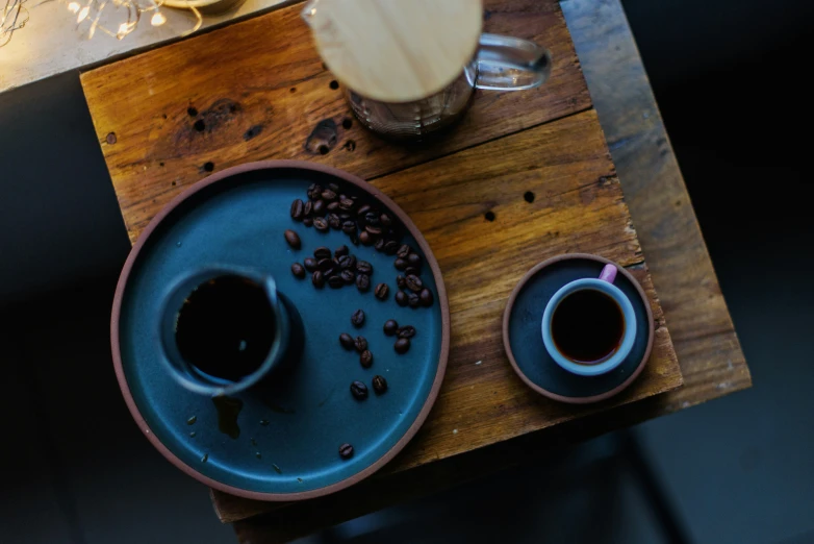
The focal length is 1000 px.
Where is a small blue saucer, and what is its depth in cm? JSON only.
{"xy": [532, 339], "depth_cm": 79.2}
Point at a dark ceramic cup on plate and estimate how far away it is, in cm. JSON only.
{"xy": [226, 329], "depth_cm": 73.9}
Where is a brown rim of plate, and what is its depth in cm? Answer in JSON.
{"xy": [276, 167], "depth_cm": 78.8}
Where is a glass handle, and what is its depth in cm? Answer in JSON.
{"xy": [510, 64], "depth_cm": 73.9}
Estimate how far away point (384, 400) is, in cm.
78.3
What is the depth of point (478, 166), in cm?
81.0
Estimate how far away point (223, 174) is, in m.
0.781
